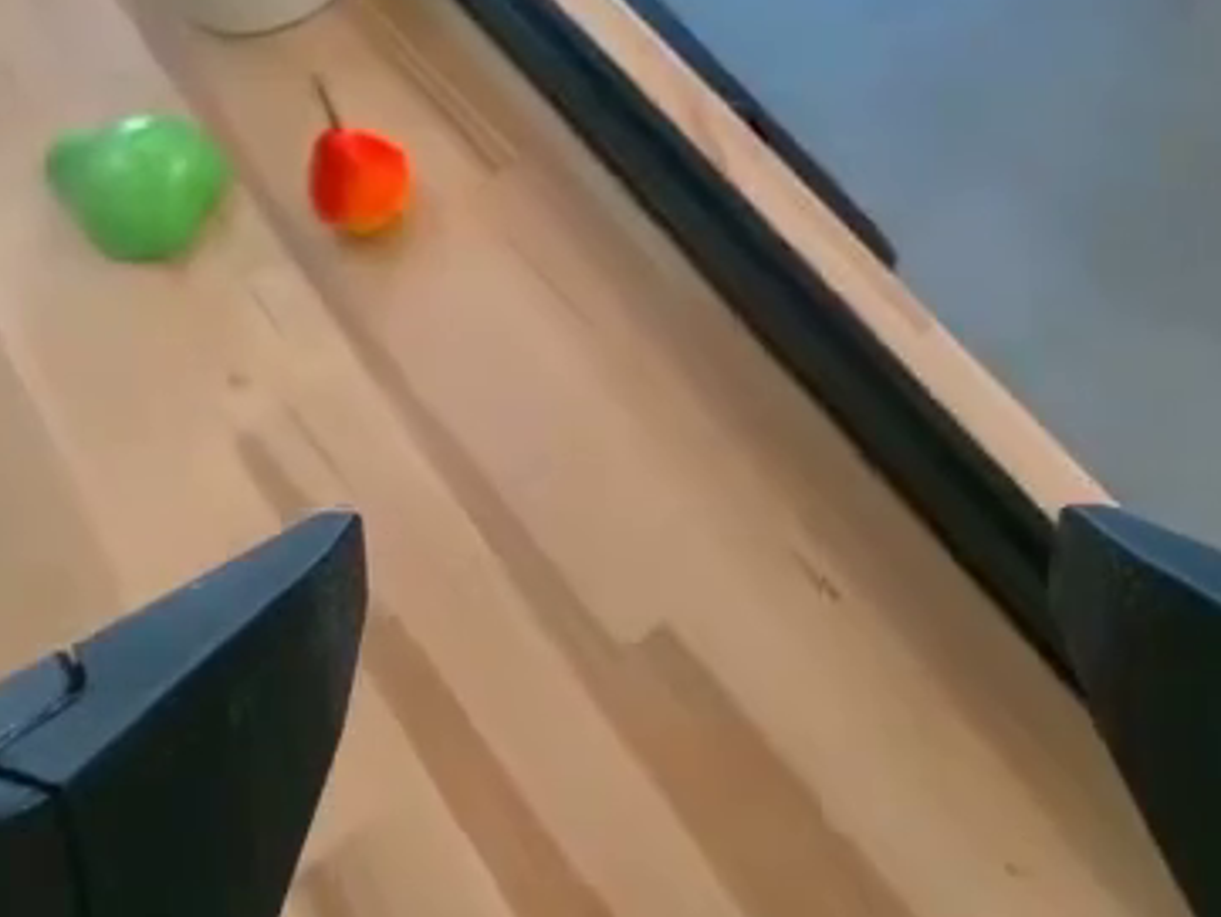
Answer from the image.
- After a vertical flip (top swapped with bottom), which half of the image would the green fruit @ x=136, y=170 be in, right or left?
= left
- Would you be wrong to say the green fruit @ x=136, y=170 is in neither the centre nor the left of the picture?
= yes
